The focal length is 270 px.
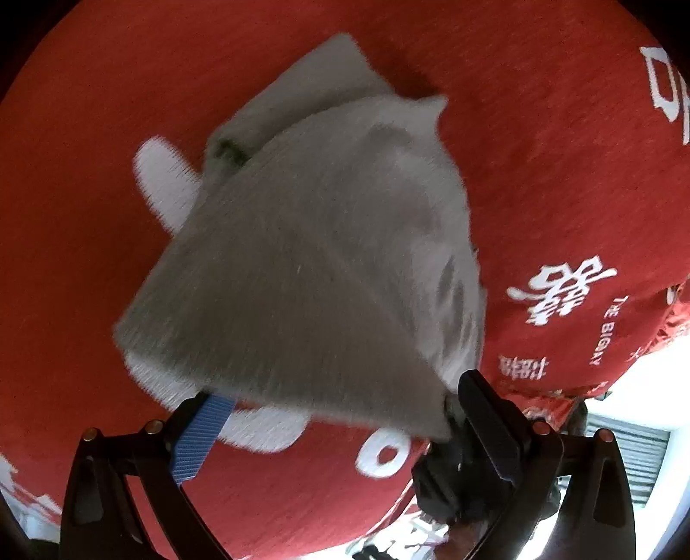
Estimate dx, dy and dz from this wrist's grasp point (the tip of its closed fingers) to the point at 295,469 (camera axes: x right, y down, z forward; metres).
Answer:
(-0.037, 0.090, 0.025)

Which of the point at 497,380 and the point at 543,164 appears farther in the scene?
the point at 497,380

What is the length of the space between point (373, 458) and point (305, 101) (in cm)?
29.3

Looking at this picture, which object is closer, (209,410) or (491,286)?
(209,410)

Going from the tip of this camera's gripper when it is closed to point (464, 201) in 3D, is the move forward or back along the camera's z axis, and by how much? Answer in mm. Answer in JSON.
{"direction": "forward", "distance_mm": 144}

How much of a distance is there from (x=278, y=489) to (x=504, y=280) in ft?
1.30

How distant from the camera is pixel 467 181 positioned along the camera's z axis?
10.53 inches

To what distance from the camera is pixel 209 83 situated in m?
0.09

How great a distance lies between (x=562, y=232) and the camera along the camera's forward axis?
25.2 cm

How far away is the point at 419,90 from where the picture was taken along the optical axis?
198 mm

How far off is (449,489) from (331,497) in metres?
0.11

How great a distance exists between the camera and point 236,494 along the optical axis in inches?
4.94

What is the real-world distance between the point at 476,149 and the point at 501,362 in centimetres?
53.8

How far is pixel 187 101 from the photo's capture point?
3.38 inches

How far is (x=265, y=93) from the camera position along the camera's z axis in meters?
0.11

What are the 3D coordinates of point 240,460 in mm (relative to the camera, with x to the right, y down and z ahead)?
(-63, 99, 126)

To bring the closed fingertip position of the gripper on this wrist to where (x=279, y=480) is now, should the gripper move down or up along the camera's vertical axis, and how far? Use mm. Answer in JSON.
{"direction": "down", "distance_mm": 96}

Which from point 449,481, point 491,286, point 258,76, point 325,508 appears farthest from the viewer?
point 491,286

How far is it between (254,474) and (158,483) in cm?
11.7

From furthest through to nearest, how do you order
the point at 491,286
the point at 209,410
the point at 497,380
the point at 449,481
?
the point at 497,380 → the point at 491,286 → the point at 449,481 → the point at 209,410

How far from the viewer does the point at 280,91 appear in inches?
4.68

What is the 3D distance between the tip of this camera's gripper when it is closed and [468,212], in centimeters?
25.2

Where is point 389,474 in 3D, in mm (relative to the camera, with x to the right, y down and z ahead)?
(47, 205, 248)

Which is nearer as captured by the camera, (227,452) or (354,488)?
(227,452)

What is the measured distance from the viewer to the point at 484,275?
37.6 centimetres

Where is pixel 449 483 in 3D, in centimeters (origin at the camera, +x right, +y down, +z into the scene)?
(7.4, 13.8, 14.6)

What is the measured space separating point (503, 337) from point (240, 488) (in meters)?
0.53
